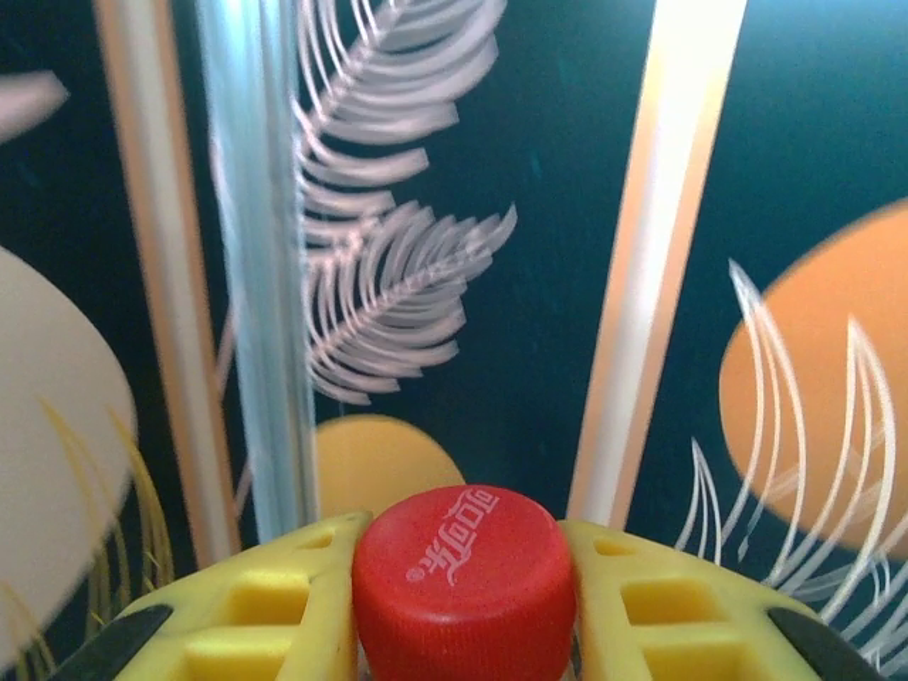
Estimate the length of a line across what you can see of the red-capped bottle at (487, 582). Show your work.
Real size ≈ 3.3 cm
Edges: (352, 582), (575, 582)
Size in the image = 575 - 352 = 223 px
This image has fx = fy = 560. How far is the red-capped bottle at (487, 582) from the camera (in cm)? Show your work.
Depth = focal length · real size / size in the image = 560 · 3.3 / 223 = 8.3 cm
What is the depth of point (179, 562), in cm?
40.2
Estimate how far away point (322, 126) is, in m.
0.372
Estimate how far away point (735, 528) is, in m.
0.379
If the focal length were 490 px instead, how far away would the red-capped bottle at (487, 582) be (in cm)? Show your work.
Depth = focal length · real size / size in the image = 490 · 3.3 / 223 = 7.3 cm
